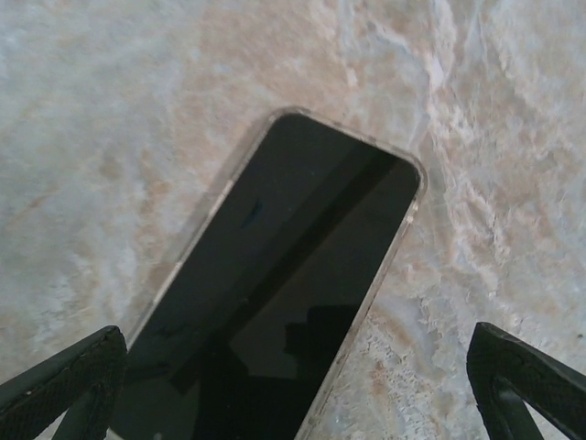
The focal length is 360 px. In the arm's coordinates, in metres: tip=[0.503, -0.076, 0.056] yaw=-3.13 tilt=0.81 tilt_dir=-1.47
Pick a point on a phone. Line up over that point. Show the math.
Phone: pixel (233, 355)
Going straight down, the gripper lands at: (306, 345)
Offset right in the picture ~ -0.028 m
Offset up in the picture ~ -0.004 m
Picture right, in the arm's axes = (cos(yaw), sin(yaw)) = (cos(-3.13), sin(-3.13)) = (-1.000, -0.012)
Picture up, in the arm's axes = (-sin(yaw), cos(yaw)) = (0.012, -1.000)
Move = offset right * picture right + offset up * picture up = -0.028 * (-1.000, -0.012) + (-0.004) * (0.012, -1.000) = (0.028, 0.004) m
New position = tip + move = (0.503, -0.076) + (0.028, 0.004) = (0.531, -0.072) m
Length of the move = sqrt(0.028**2 + 0.004**2) = 0.028 m
Already lined up (within 0.02 m)? 0.028 >= 0.02, so no
